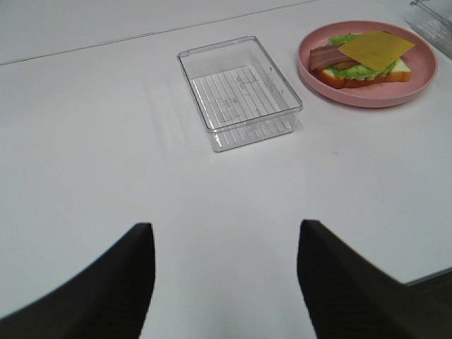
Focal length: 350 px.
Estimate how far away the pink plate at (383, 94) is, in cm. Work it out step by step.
Actual size ≈ 20.5 cm
Edges: (298, 63), (436, 63)
Size in pixels = 436 - 298 = 138 px
Distance from the camera = focal length × actual size / size in pixels = 350 × 20.5 / 138 = 52.0 cm
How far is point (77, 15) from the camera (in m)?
0.754
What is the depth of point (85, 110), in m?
0.548
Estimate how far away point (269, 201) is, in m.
0.419
